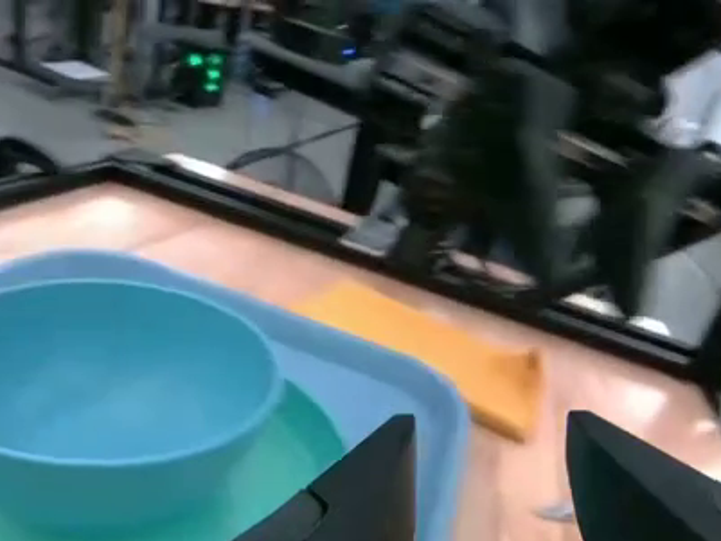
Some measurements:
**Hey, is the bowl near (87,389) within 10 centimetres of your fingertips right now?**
No

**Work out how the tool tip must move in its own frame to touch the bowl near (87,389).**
19.7 centimetres to the left; 8.1 centimetres down; 18.4 centimetres forward

